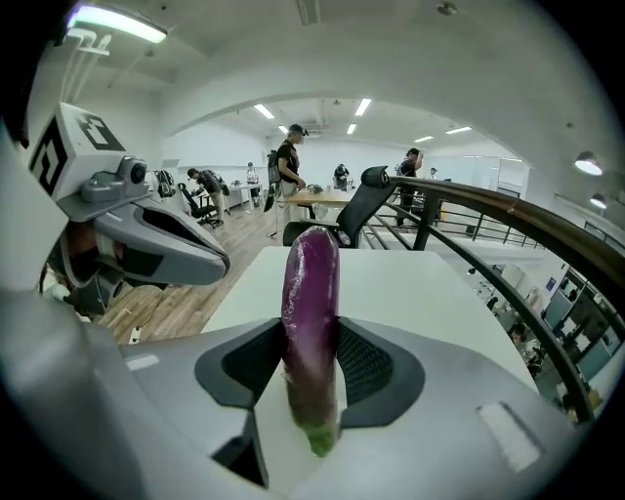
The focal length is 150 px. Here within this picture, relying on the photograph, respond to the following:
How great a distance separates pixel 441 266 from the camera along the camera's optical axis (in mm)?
357

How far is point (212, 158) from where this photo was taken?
3123 millimetres

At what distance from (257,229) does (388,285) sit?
3.02 m

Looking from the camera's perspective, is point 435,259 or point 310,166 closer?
point 435,259

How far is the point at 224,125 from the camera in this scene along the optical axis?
310.1 centimetres

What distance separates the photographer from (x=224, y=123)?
10.071 ft

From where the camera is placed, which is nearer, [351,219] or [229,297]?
[229,297]

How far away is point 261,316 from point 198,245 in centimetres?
18.8

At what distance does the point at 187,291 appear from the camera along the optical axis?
4.180 feet

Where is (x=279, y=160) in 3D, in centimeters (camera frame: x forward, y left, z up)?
(161.7, 39.7, 106.9)

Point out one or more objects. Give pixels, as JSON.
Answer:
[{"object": "eggplant", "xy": [312, 321]}]

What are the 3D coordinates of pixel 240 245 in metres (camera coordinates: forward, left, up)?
(2.290, 1.182, 0.048)

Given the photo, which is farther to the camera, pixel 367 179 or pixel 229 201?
pixel 229 201

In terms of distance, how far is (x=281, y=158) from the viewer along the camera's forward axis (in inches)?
63.41

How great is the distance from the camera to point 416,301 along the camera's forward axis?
25.9 centimetres

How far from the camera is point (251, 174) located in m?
4.51

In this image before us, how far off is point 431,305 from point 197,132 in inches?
182.97

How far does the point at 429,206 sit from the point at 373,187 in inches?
21.16
